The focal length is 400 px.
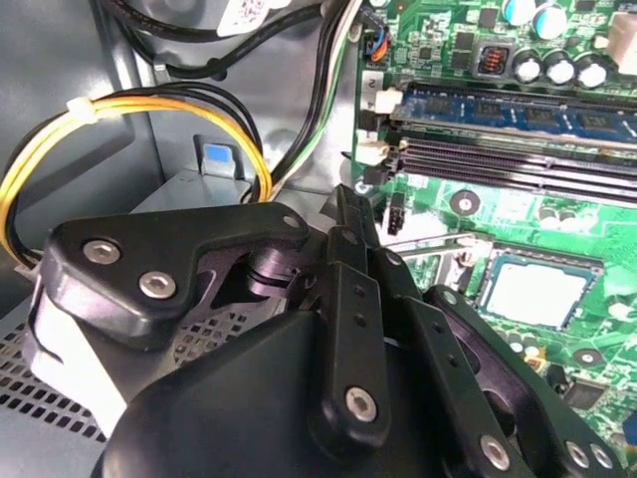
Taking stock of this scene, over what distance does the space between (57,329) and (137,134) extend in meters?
0.15

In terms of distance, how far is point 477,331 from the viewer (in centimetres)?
10.8

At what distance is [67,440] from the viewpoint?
100 millimetres

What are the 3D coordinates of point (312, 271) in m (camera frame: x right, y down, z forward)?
(-0.002, 0.010, 0.113)

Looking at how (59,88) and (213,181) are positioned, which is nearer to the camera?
(59,88)

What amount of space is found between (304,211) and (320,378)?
121 mm

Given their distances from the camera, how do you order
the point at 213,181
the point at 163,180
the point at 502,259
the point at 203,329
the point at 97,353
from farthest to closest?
1. the point at 163,180
2. the point at 213,181
3. the point at 502,259
4. the point at 203,329
5. the point at 97,353

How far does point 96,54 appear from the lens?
0.535 ft

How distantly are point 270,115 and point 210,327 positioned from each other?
0.10 m

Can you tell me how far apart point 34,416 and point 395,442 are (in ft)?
0.33

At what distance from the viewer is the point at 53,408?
10.7 centimetres

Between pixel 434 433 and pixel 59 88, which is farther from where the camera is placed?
pixel 59 88

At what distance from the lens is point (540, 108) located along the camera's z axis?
0.399 ft

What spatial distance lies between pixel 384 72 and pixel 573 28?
59 mm

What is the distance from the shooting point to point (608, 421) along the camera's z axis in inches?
8.48

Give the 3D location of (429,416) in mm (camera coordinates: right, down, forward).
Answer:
(21, 35, 75)

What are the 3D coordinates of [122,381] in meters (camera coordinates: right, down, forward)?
(-0.031, 0.023, 0.063)

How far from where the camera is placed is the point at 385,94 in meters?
0.13

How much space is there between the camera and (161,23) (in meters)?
0.16

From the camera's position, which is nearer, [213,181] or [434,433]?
[434,433]

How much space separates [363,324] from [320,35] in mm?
110

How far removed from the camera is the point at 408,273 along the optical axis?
124 millimetres

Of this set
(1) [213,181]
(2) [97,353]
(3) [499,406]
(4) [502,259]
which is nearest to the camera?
(2) [97,353]
